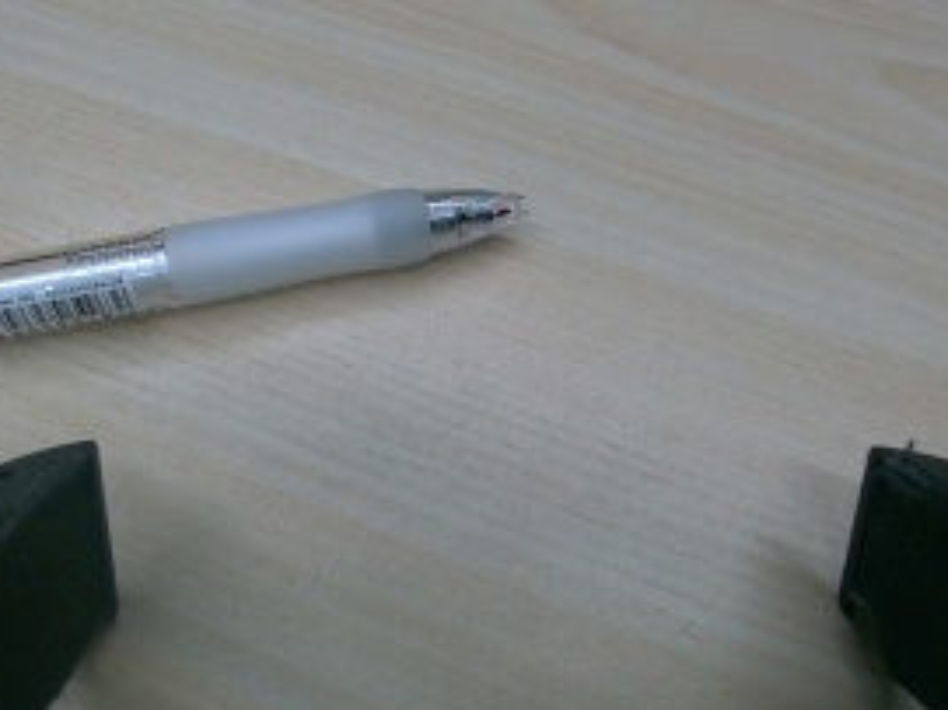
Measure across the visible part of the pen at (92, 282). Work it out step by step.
Real size: about 1.2 cm
Edge pixels: (86, 245), (100, 321)
Apparent size = sqrt((100 - 86)^2 + (321 - 245)^2) = 77 px
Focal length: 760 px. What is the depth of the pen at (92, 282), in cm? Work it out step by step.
Depth = focal length * real size / apparent size = 760 * 1.2 / 77 = 11.8 cm
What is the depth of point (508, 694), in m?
0.096
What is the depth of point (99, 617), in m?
0.085
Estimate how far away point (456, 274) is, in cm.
12.4
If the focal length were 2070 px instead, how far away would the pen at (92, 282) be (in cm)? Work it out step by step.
Depth = focal length * real size / apparent size = 2070 * 1.2 / 77 = 32.3 cm
